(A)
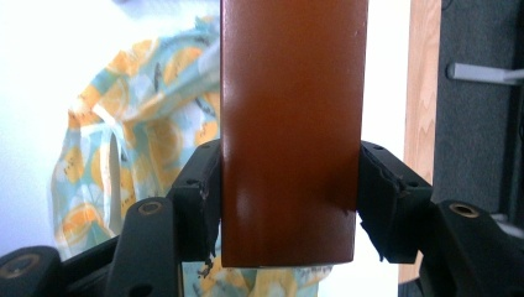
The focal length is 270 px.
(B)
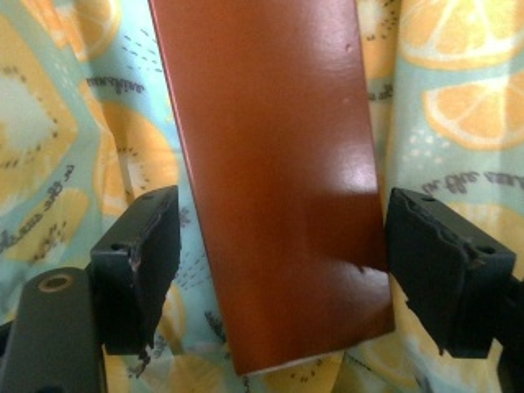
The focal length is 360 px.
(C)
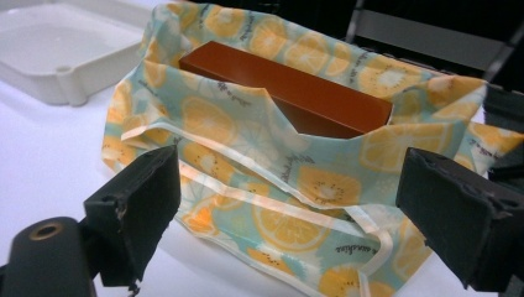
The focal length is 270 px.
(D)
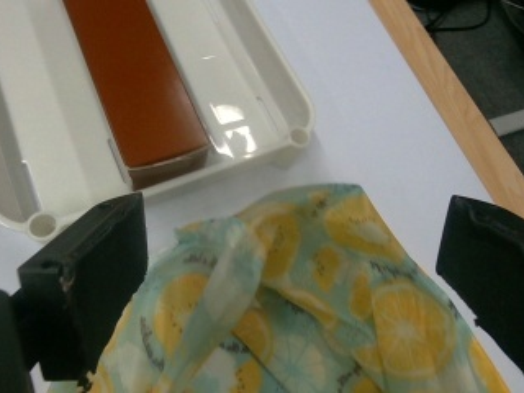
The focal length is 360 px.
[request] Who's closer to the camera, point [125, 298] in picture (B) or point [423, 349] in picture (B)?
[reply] point [125, 298] in picture (B)
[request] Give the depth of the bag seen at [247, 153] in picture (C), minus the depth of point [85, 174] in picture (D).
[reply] -3.2 cm
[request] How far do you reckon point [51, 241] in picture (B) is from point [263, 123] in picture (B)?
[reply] 6.5 cm
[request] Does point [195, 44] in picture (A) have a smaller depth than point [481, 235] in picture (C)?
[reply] no
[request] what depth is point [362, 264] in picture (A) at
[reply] 35.9 cm
